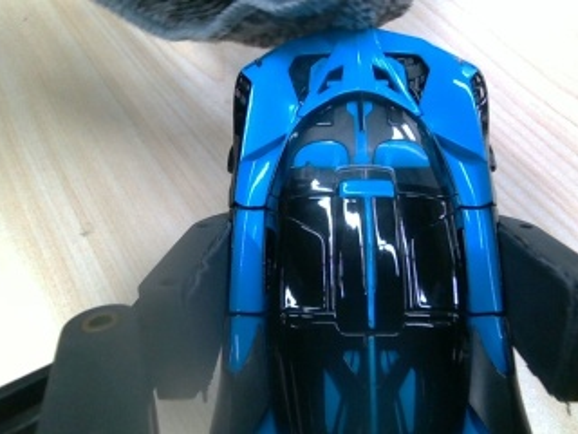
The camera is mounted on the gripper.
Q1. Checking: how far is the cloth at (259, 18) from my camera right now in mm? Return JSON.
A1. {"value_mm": 96}

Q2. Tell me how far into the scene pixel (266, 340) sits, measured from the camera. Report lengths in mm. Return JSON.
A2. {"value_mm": 80}

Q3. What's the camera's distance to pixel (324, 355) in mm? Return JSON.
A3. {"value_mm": 77}

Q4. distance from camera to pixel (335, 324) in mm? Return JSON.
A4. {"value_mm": 77}

